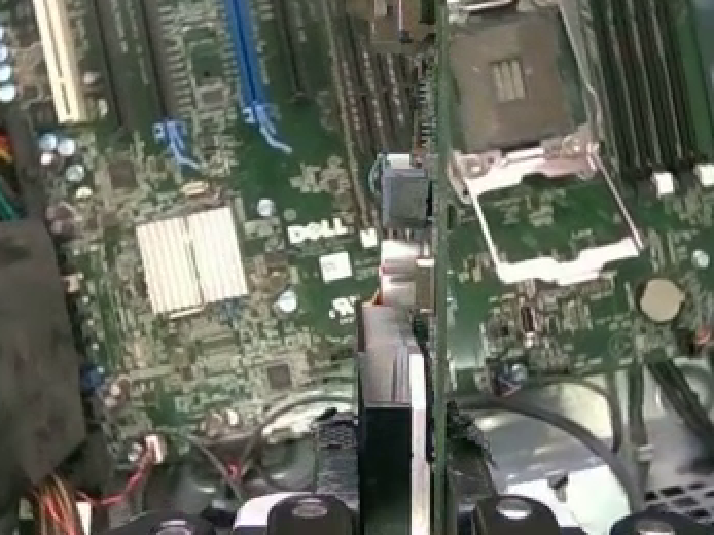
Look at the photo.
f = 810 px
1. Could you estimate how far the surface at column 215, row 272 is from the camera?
36.7 centimetres
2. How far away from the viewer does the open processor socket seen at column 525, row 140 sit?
36.9 centimetres
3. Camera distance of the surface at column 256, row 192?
37.1 centimetres
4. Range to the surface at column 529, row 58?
36.6 centimetres
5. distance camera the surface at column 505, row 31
36.4 centimetres
